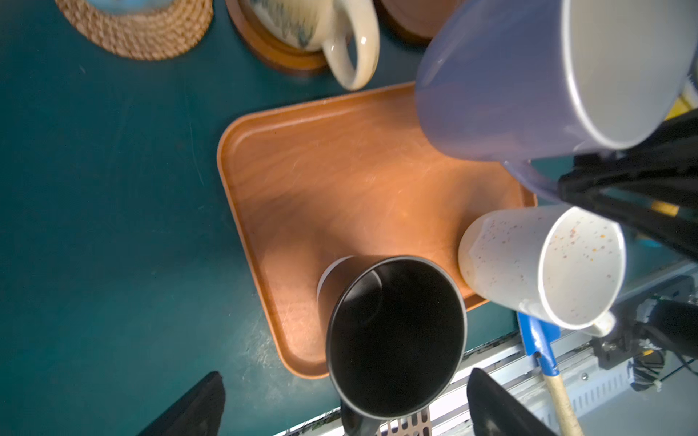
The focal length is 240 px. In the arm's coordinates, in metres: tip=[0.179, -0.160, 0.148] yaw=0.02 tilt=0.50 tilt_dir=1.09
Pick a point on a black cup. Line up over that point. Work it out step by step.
Black cup: pixel (394, 340)
Going straight down, the gripper lands at: (330, 327)
Gap right in the image ~ 0.062 m
Gap up in the image ~ -0.037 m
Image right, in the arm's axes = (cos(yaw), sin(yaw)) = (cos(0.02), sin(0.02)) = (1.000, 0.020)
Image up, in the arm's axes = (-sin(yaw), cos(yaw)) = (-0.020, 1.000)
Move = gap right * image right + gap up * image up = 0.062 * (1.000, 0.020) + (-0.037) * (-0.020, 1.000) = (0.063, -0.036) m
New position = tip + move = (0.179, -0.160) + (0.063, -0.036) = (0.242, -0.196) m
Length of the move = sqrt(0.063**2 + (-0.036)**2) = 0.073 m
Lined up before moving (within 0.02 m)? 0.073 >= 0.02, so no
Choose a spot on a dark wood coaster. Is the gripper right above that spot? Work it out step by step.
Dark wood coaster: pixel (275, 56)
Going straight down, the gripper lands at: (330, 327)
Gap right in the image ~ -0.027 m
Gap up in the image ~ 0.178 m
Image right, in the arm's axes = (cos(yaw), sin(yaw)) = (cos(0.02), sin(0.02)) = (1.000, 0.020)
Image up, in the arm's axes = (-sin(yaw), cos(yaw)) = (-0.020, 1.000)
Move = gap right * image right + gap up * image up = -0.027 * (1.000, 0.020) + 0.178 * (-0.020, 1.000) = (-0.031, 0.177) m
New position = tip + move = (0.179, -0.160) + (-0.031, 0.177) = (0.148, 0.017) m
Length of the move = sqrt((-0.031)**2 + 0.177**2) = 0.180 m
Lined up (within 0.02 m)? 0.180 >= 0.02, so no
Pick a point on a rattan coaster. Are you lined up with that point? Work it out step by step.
Rattan coaster: pixel (139, 33)
Going straight down, the gripper lands at: (330, 327)
Gap right in the image ~ -0.125 m
Gap up in the image ~ 0.183 m
Image right, in the arm's axes = (cos(yaw), sin(yaw)) = (cos(0.02), sin(0.02)) = (1.000, 0.020)
Image up, in the arm's axes = (-sin(yaw), cos(yaw)) = (-0.020, 1.000)
Move = gap right * image right + gap up * image up = -0.125 * (1.000, 0.020) + 0.183 * (-0.020, 1.000) = (-0.129, 0.180) m
New position = tip + move = (0.179, -0.160) + (-0.129, 0.180) = (0.050, 0.020) m
Length of the move = sqrt((-0.129)**2 + 0.180**2) = 0.221 m
Lined up (within 0.02 m)? 0.221 >= 0.02, so no
